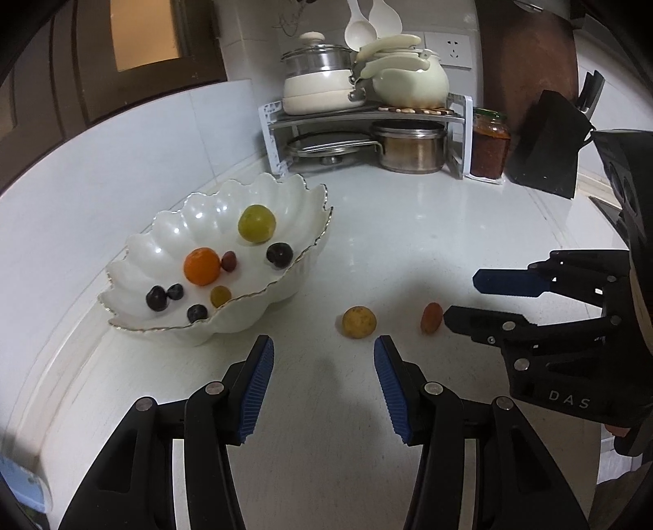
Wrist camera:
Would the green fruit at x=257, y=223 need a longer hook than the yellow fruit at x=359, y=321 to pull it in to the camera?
yes
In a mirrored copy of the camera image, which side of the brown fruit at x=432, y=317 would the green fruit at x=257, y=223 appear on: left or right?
right
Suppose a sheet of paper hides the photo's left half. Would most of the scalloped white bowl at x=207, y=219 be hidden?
yes
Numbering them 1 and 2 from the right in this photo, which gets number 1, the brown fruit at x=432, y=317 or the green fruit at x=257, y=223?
the brown fruit
